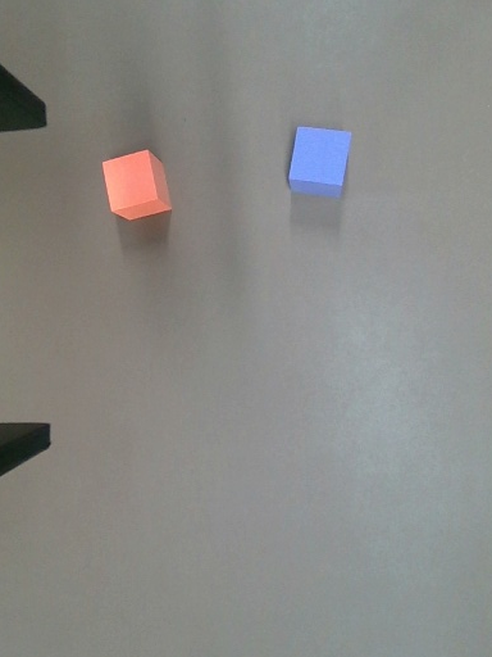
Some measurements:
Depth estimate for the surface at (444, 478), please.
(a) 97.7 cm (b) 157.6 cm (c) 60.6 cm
c

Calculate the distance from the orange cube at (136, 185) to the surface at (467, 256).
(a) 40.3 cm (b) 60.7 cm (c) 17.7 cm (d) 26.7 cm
a

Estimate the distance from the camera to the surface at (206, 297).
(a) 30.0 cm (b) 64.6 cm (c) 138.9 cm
b

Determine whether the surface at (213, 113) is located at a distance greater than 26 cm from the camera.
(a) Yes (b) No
a

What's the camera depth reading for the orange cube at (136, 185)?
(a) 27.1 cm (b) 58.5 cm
b

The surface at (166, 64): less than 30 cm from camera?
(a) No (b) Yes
a

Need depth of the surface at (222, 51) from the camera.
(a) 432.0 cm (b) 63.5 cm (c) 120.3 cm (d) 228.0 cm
b

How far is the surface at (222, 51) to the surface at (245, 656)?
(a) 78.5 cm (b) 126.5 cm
a

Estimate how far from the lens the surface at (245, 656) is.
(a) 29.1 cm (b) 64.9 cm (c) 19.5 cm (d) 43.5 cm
b

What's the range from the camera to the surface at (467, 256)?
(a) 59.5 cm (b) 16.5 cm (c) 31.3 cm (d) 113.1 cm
a

